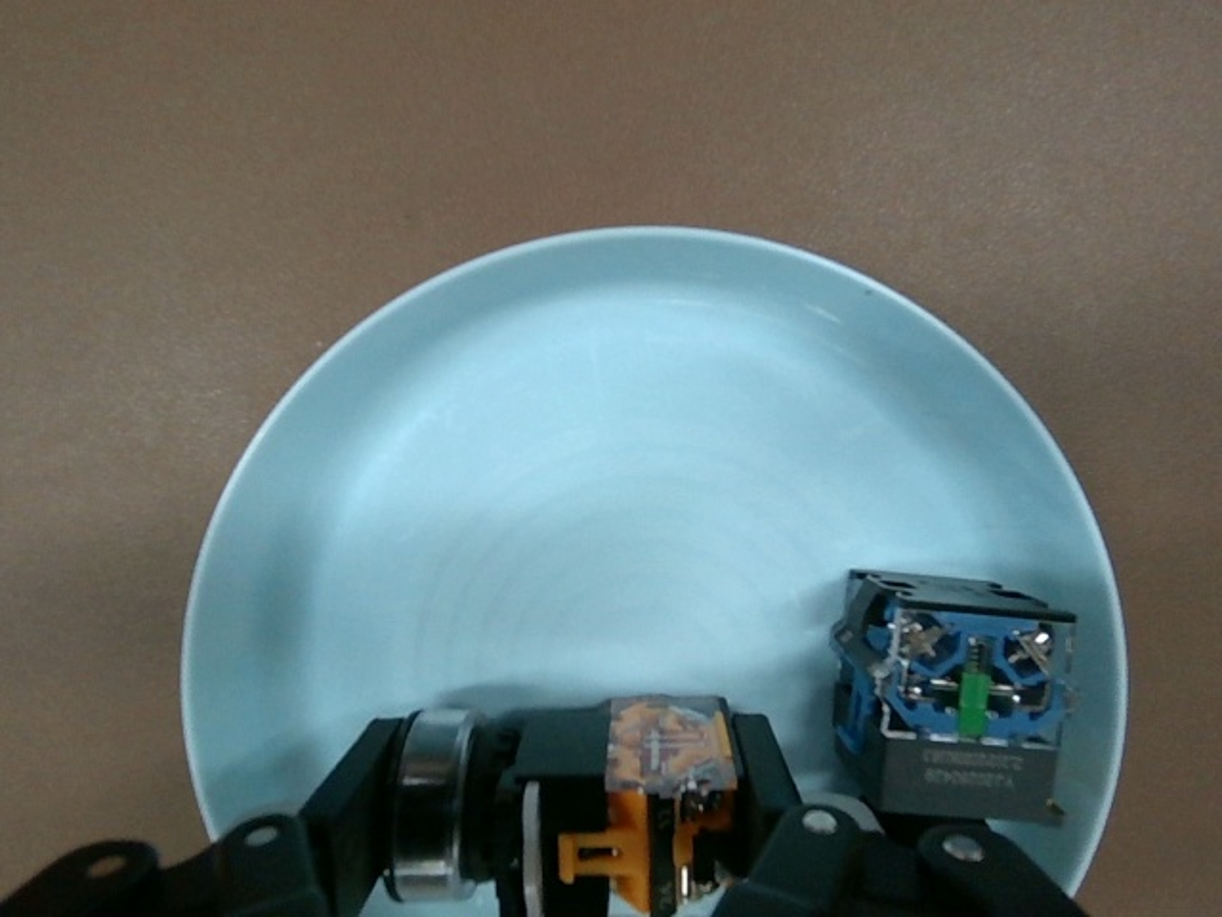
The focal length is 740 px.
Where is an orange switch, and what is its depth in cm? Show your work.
Pixel: (655, 789)
Edge pixels: (605, 776), (731, 825)
Apparent size = √((731 - 605)² + (825 - 776)²) = 135 px
Real size ≈ 2.3 cm
Depth = focal length × real size / apparent size = 740 × 2.3 / 135 = 12.6 cm
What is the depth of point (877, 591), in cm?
14.1
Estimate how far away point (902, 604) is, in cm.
13.3
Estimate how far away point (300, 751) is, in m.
0.159
